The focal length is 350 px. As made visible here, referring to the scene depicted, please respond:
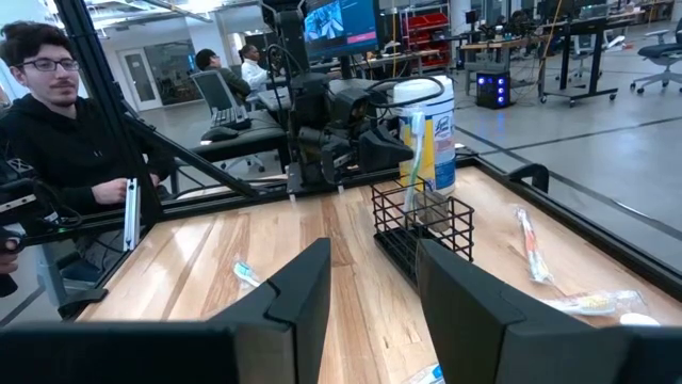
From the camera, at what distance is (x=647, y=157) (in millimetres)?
2677

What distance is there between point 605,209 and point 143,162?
2464 millimetres

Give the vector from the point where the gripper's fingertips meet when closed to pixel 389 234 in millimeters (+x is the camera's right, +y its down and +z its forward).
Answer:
(61, 42, 419)

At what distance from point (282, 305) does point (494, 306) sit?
39 mm

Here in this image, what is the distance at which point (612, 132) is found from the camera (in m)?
3.266

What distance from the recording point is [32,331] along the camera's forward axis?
34mm

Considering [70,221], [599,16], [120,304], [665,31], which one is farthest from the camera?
[665,31]

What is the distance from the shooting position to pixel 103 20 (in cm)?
422.3

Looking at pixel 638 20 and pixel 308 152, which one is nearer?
pixel 308 152

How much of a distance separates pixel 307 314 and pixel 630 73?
6.630 m

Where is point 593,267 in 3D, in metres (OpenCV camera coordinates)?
(0.309, 0.090, 0.423)

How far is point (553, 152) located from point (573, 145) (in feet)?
0.865

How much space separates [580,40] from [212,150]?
215.29 inches

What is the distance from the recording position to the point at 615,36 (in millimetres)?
5354

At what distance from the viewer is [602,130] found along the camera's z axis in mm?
3365

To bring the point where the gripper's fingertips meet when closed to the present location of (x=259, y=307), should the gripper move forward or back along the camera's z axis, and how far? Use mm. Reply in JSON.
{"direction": "back", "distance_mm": 45}

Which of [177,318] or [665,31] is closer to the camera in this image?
[177,318]

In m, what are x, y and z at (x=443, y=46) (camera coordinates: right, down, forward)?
(1.423, -2.083, 4.836)

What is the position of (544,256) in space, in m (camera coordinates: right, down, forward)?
(0.268, 0.083, 0.457)

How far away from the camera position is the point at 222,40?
4.347 meters

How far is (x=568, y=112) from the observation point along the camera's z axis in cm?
409.8

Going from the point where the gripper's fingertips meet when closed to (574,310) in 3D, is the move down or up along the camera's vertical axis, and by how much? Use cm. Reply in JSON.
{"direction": "down", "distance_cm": 10.3}

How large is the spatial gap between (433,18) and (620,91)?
8.800ft

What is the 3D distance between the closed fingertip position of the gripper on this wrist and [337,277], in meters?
0.387

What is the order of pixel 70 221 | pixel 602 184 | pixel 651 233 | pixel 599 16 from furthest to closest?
pixel 599 16, pixel 602 184, pixel 651 233, pixel 70 221

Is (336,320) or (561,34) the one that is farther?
(561,34)

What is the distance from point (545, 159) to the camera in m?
2.928
